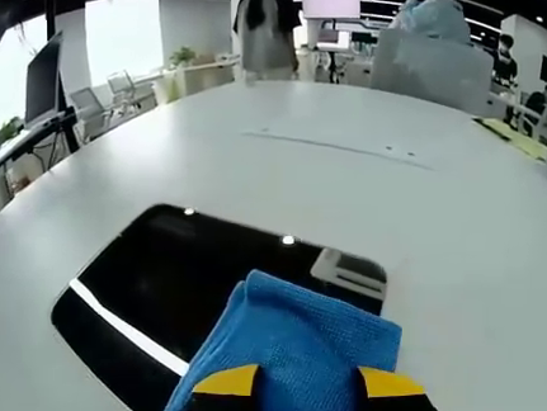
If I'm looking through this camera, how far away is the cloth at (300, 377)?
1) 9.5cm
2) 14.2cm
1
If I'm looking through this camera, how far away is the point at (229, 353)?
1) 8.0cm
2) 11.2cm
2
If I'm looking through this camera, how far away is the point at (359, 112)?
1) 53.5cm
2) 32.6cm
3) 19.9cm
4) 12.1cm
1
If I'm looking through this camera, how far away is the point at (69, 212)?
1) 7.0cm
2) 28.8cm
3) 14.2cm
4) 3.5cm
2
If I'm looking through this camera, how far away is the point at (441, 212)?
1) 22.9cm
2) 7.9cm
3) 13.5cm
1
If I'm looking through this camera, how far away is the point at (149, 135)?
1) 10.9cm
2) 23.4cm
3) 50.6cm
4) 5.0cm
3
Say whether the point at (170, 70) is located less than 590cm from the camera that shot this.
1) Yes
2) No
1
